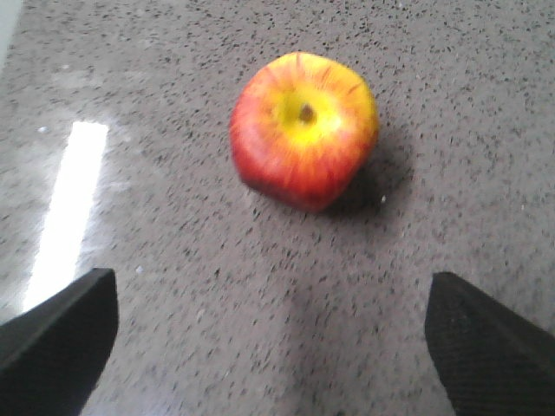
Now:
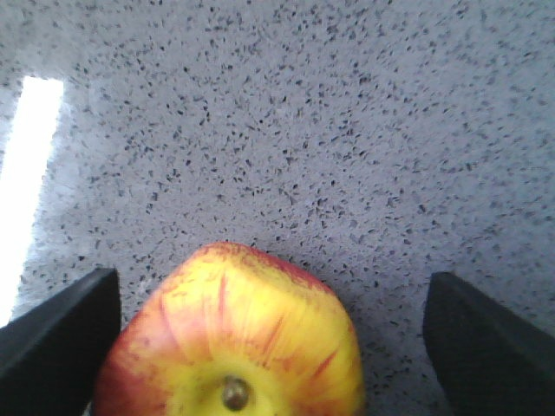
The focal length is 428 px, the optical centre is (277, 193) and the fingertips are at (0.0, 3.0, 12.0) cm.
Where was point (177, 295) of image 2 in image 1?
[274, 62]
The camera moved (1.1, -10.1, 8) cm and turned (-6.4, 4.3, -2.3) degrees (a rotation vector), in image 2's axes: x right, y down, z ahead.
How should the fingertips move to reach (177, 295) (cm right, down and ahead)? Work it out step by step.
Match in image 1: (274, 62)
Lens distortion: small
Without the rotation = (274, 62) rotated by (6.4, -4.3, 2.3) degrees = (247, 6)
Parallax in y = 6 − 295 = -289 px
Pixels from centre = 6 − 193 = -187 px
Depth = (focal length × move down − pixels from centre × move ahead) ÷ parallax = (428 × (-10.1) − (-187) × 8) ÷ (-289) = (-4322.8 − (-1496)) ÷ (-289) = -2826.8 ÷ (-289) = 9.8 cm
Right of the camera = (x − centre x) × depth ÷ focal length = (177 − 277) × 9.8 ÷ 428 = -2.3 cm
Down from the camera = (y − centre y) × depth ÷ focal length = (295 − 193) × 9.8 ÷ 428 = 2.3 cm
Offset = (right, down, depth) − fingertips = (-2.3, 2.3, 9.8) − (0.0, 3.0, 12.0) = (-2.3, -0.7, -2.2) cm
Would the fingertips close on that exact spot? maybe
